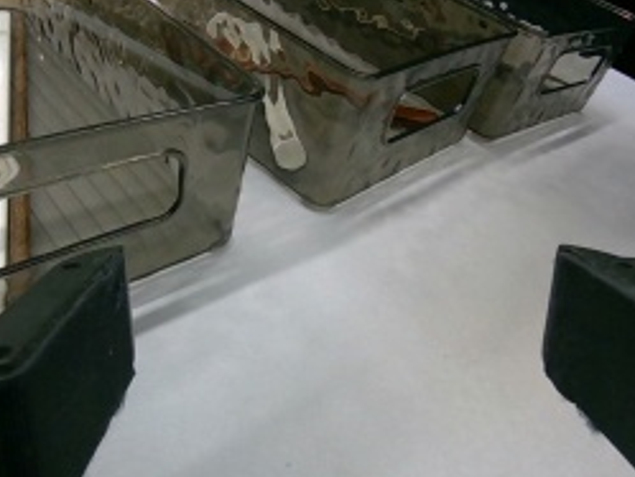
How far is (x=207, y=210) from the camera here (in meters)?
0.22

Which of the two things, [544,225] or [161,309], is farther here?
[544,225]

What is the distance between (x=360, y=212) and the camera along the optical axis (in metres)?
0.29

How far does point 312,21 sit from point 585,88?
0.22 meters

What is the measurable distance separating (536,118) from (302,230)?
0.749 ft

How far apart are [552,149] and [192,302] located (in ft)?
0.96

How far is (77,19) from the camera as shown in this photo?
0.30 m

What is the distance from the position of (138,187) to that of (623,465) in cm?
23.5

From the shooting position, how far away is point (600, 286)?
0.09m

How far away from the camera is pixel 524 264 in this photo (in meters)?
0.29

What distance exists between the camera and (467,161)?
358 millimetres

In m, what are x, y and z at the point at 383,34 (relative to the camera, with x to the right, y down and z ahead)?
(0.047, -0.147, 0.400)

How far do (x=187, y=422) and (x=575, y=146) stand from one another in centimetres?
35.1

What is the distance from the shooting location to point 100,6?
273mm

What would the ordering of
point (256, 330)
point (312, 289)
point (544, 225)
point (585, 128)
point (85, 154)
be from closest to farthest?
point (85, 154)
point (256, 330)
point (312, 289)
point (544, 225)
point (585, 128)

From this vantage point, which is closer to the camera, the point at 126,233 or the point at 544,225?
the point at 126,233

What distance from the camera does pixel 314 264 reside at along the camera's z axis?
256 mm

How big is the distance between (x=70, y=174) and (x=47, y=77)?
184 millimetres

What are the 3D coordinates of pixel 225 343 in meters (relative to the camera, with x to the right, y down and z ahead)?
(-0.036, 0.040, 0.212)

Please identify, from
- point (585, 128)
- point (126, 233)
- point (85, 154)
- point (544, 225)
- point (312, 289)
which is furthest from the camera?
point (585, 128)

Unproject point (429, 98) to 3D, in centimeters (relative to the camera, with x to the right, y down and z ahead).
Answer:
(6.7, -8.4, 33.6)

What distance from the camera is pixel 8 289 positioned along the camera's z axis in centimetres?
17.5

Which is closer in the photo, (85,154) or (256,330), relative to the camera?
(85,154)
